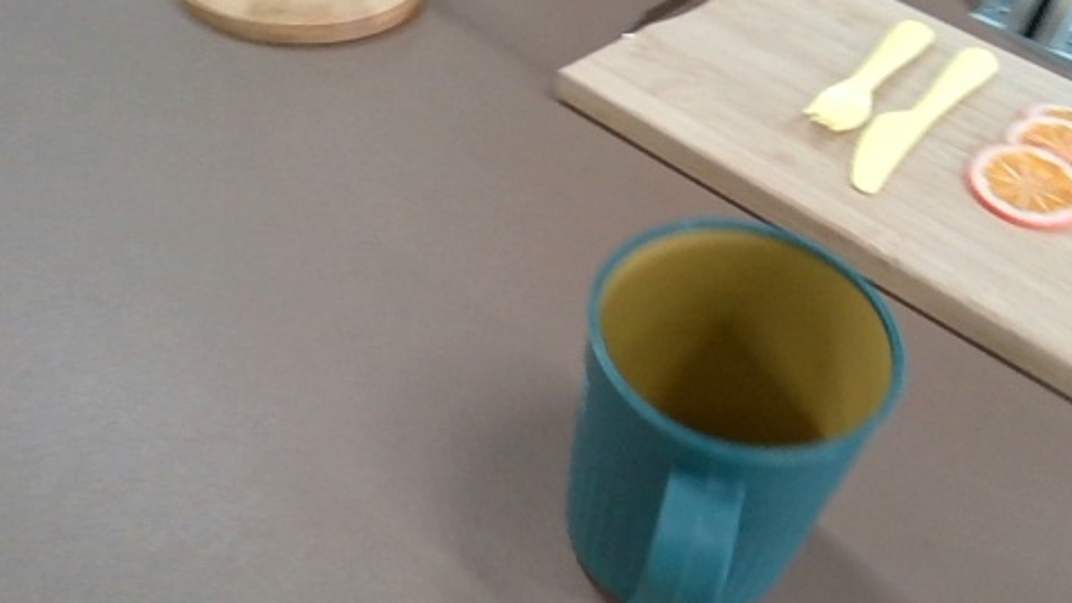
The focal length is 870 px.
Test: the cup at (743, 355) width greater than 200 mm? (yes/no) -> No
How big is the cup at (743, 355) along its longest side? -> About 11.3 cm
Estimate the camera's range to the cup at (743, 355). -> About 26.4 cm
